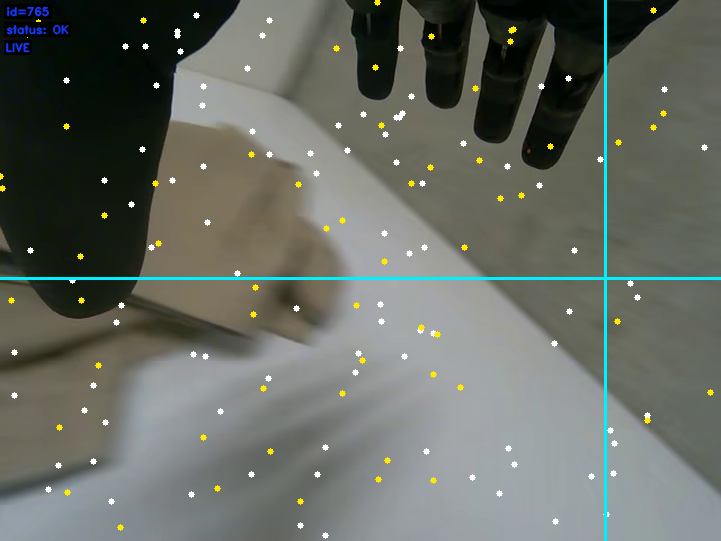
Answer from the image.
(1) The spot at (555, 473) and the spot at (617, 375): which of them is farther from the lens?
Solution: The spot at (617, 375).
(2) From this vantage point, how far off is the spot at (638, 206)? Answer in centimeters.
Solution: Approx. 59.5 centimetres.
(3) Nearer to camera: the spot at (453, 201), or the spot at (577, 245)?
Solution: The spot at (577, 245).
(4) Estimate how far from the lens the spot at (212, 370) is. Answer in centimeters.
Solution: Approx. 34.8 centimetres.
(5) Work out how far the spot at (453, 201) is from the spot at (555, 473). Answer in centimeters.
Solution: Approx. 45.0 centimetres.
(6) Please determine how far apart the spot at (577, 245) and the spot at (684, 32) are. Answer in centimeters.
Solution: Approx. 29.1 centimetres.
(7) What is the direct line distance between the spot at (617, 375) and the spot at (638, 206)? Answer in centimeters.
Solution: Approx. 23.6 centimetres.
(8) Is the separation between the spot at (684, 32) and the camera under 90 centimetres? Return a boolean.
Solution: True
